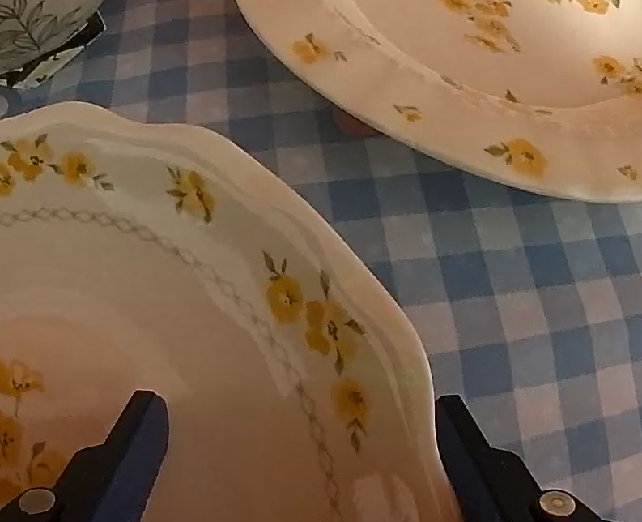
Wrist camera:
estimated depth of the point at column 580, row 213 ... 155 millimeters.
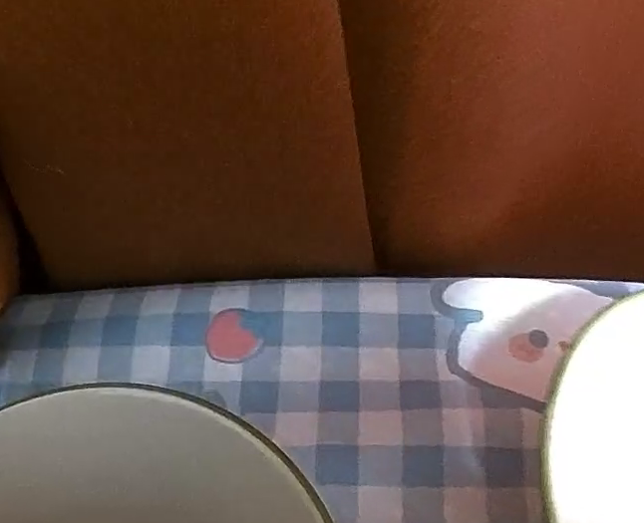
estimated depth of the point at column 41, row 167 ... 186 millimeters.
